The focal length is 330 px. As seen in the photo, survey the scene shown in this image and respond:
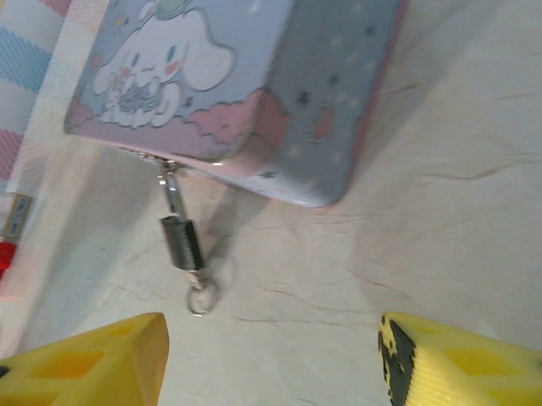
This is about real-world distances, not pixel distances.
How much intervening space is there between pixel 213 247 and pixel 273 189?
0.265 feet

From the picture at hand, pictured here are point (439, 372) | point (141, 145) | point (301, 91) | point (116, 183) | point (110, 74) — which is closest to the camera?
point (439, 372)

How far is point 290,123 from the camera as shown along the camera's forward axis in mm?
118

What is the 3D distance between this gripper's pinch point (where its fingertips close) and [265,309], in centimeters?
8.0

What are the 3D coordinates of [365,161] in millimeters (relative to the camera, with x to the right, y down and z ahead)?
(47, -20, 158)

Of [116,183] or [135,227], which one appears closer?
[135,227]

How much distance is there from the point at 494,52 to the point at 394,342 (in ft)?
0.415

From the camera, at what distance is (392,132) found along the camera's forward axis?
0.153 metres

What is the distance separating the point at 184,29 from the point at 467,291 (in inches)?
6.14

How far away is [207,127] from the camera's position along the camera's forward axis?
0.116m

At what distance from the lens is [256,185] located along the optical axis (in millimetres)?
136

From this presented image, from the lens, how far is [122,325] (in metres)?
0.084

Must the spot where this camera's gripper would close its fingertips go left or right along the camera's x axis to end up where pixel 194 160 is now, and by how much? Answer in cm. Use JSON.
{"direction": "left", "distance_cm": 2.7}

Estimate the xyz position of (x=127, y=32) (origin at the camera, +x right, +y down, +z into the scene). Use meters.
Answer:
(-0.079, -0.097, 0.186)

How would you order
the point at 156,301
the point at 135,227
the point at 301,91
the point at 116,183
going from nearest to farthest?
the point at 301,91 → the point at 156,301 → the point at 135,227 → the point at 116,183

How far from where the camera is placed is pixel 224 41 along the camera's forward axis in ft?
0.404

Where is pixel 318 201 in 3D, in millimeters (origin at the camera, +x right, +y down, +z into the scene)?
(24, -1, 153)

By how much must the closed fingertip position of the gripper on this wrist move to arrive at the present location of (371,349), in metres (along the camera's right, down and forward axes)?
(0.041, 0.024, 0.041)

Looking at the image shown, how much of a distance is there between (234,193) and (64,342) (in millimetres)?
141

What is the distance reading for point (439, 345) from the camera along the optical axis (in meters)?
0.070

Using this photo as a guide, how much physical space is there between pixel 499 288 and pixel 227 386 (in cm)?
13.3

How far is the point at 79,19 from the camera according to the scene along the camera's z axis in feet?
1.762

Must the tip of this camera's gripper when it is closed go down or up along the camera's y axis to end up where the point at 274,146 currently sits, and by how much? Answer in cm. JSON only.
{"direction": "up", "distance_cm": 5.5}

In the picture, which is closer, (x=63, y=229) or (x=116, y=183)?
(x=116, y=183)

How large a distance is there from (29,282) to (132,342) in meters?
0.386

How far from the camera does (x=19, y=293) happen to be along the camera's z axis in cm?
38.1

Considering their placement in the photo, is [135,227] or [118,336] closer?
[118,336]
